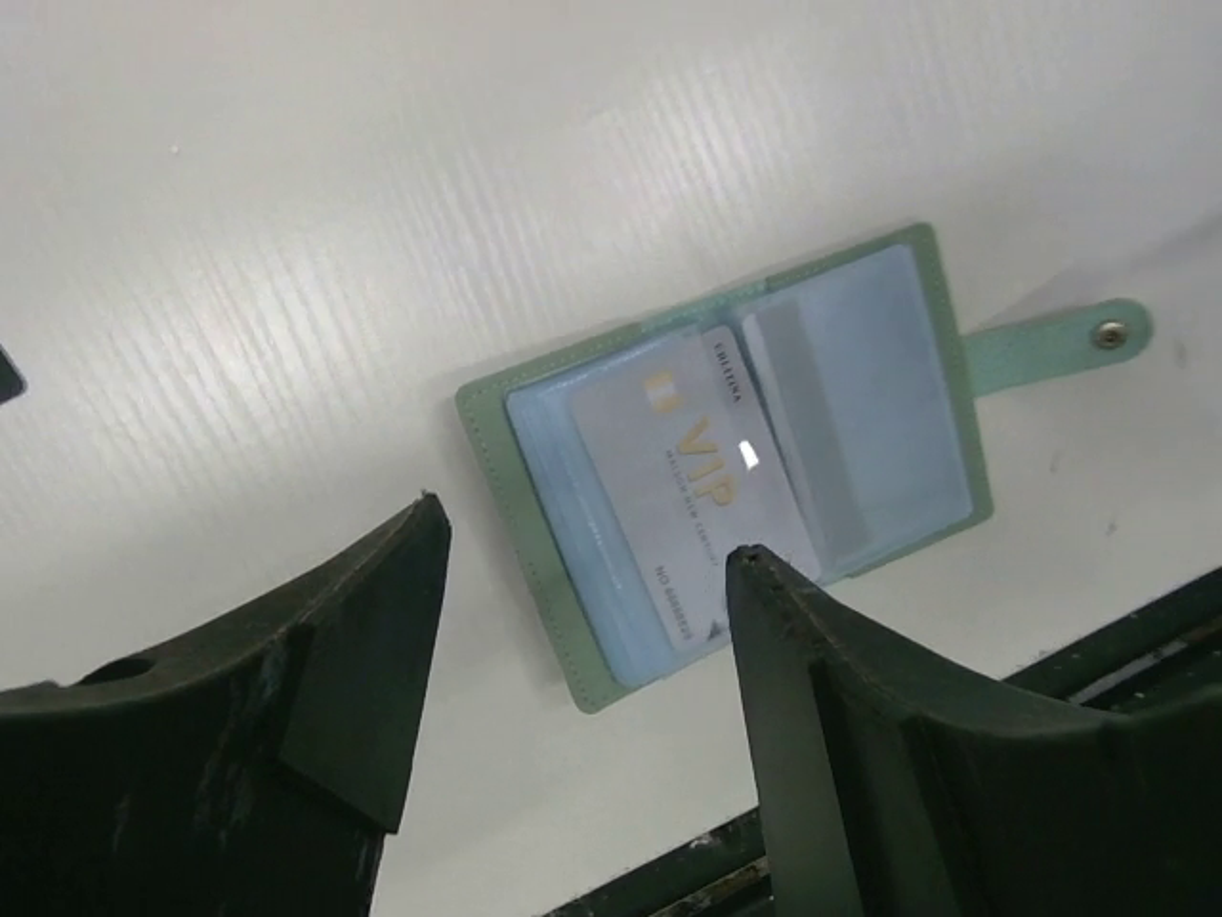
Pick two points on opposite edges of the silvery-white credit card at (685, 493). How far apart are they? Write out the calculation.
Physical size ≈ 5.4 cm
Opposite edges: (618, 523), (778, 454)
Size in pixels = √((778 - 618)² + (523 - 454)²) = 174 px
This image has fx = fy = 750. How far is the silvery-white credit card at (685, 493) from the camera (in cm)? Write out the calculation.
Depth = focal length × physical size / size in pixels = 750 × 5.4 / 174 = 23.3 cm
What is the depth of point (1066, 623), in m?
0.274
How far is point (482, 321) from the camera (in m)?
0.219
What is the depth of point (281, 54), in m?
0.199
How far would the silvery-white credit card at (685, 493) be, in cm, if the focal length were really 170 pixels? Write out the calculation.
Depth = focal length × physical size / size in pixels = 170 × 5.4 / 174 = 5.3 cm
